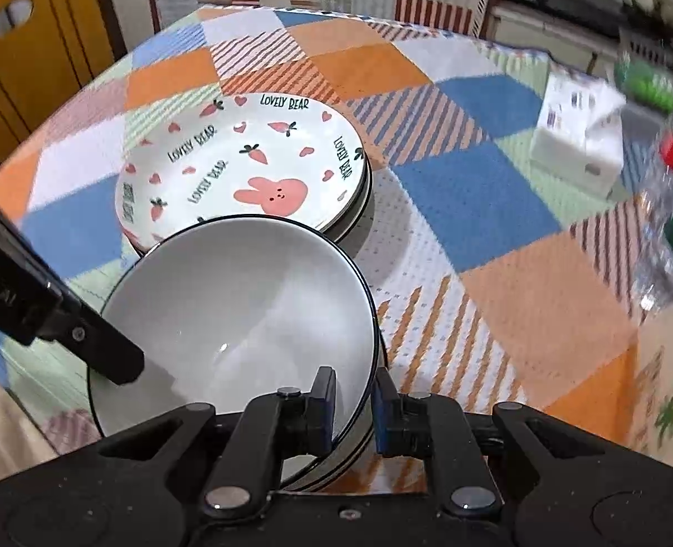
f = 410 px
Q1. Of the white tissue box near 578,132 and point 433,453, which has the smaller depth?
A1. point 433,453

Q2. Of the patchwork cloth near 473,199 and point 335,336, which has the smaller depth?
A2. point 335,336

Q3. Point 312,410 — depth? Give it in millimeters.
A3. 105mm

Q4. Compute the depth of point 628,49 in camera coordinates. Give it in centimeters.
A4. 36.7cm

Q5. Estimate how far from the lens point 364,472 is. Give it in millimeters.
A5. 225mm

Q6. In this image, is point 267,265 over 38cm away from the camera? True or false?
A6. false

